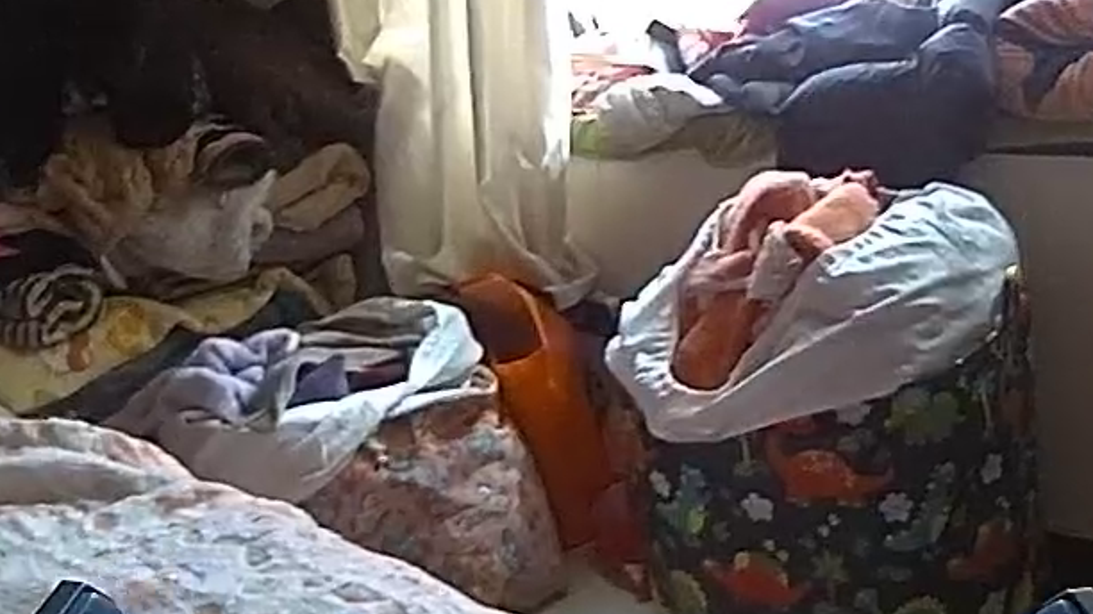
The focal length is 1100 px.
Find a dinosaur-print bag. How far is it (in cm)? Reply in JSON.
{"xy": [856, 545], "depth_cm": 117.0}
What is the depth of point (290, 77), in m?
1.938
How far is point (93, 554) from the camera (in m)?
0.598
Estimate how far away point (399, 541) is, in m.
1.442
